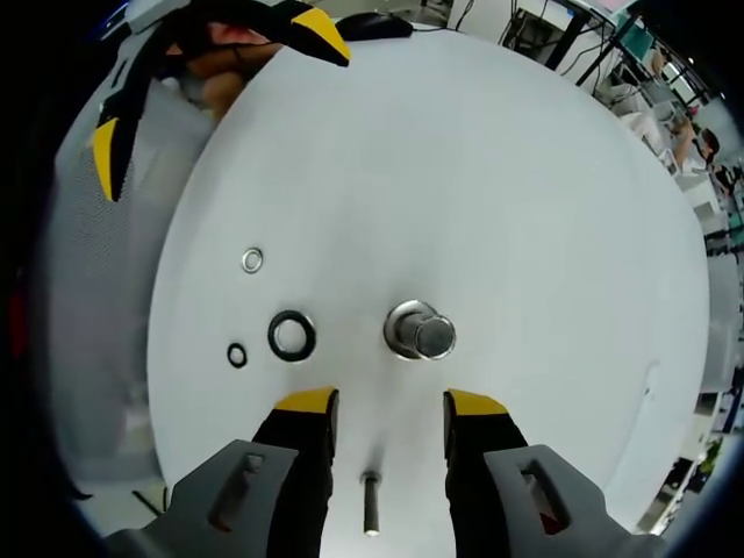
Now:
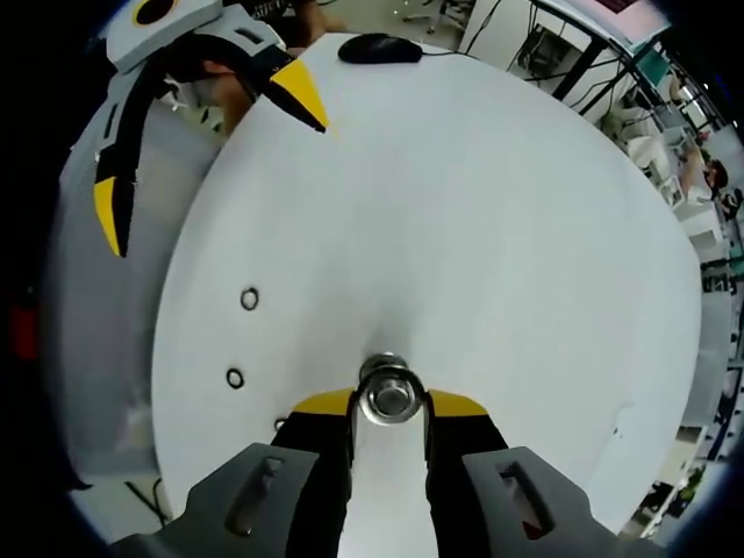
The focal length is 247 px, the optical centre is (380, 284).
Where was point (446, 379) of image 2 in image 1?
[478, 337]
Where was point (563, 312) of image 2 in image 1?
[585, 264]
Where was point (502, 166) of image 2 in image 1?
[507, 125]
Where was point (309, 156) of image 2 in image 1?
[313, 118]
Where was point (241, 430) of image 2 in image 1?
[244, 417]
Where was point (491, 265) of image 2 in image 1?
[510, 214]
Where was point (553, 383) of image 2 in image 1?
[584, 340]
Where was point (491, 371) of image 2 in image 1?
[523, 326]
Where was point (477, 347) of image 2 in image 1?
[506, 299]
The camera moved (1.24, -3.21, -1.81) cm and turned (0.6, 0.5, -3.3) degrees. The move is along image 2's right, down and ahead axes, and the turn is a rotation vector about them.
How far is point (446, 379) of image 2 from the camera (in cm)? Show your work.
Match in image 1: (478, 337)
Lens distortion: too large to triangulate
Estimated depth ≈ 17.7 cm
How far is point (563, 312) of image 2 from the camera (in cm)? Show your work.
Match in image 1: (585, 264)
Lens distortion: too large to triangulate
Estimated depth ≈ 18.9 cm
